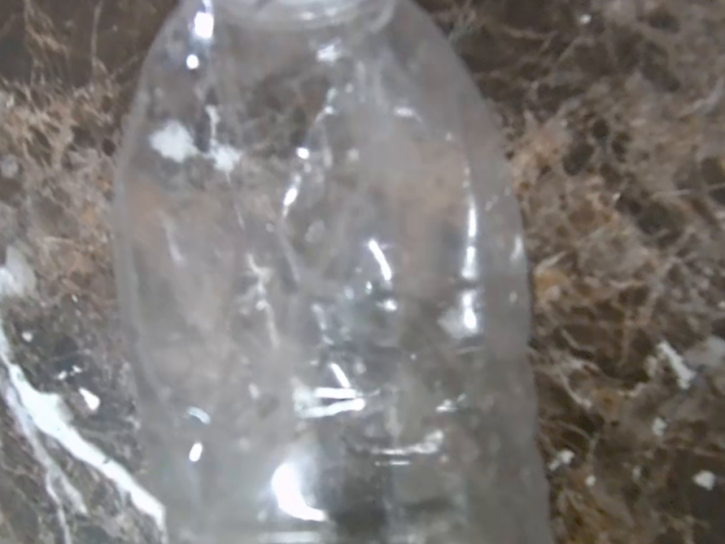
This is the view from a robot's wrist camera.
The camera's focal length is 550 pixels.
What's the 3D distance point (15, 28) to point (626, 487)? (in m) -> 0.154m
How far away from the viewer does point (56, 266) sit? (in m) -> 0.128m
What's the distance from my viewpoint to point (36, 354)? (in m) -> 0.130m
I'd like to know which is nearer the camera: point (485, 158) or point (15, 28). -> point (485, 158)
